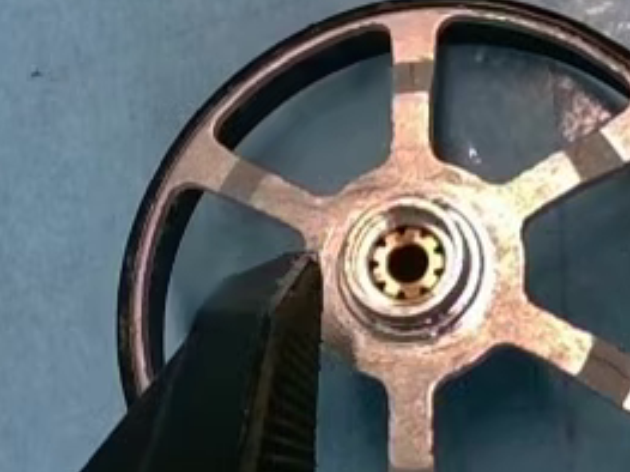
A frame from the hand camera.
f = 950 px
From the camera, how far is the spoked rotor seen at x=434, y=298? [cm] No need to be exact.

It's 13 cm away.

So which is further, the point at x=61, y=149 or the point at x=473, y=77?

I'd go with the point at x=61, y=149.

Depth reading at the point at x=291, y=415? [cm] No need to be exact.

Roughly 9 cm.

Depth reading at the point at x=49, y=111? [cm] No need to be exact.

Close to 18 cm.

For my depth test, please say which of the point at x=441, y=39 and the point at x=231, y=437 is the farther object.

The point at x=441, y=39 is deeper.

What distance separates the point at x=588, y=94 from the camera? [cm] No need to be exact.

14 cm, roughly.

